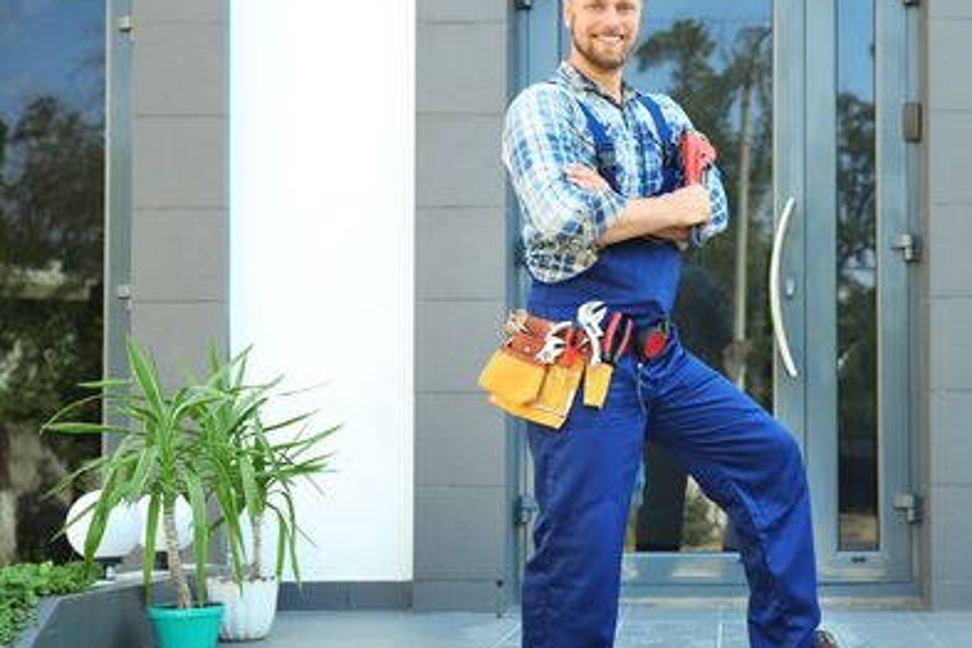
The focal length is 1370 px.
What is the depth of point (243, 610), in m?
3.79
